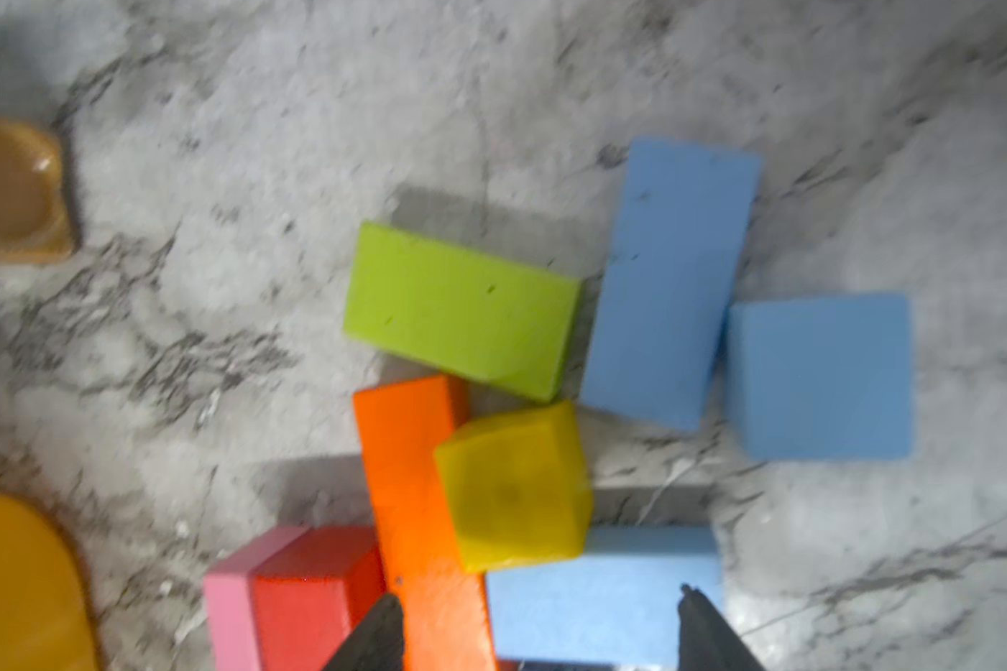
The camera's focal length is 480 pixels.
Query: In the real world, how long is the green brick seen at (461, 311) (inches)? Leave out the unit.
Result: 2.4
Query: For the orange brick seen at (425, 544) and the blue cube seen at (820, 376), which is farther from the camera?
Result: orange brick
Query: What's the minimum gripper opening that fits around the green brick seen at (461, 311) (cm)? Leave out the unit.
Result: 3.0
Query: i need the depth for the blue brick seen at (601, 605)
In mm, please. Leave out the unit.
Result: 123
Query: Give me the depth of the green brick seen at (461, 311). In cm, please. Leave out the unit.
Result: 12.5
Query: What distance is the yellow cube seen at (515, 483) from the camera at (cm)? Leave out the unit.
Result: 11.0
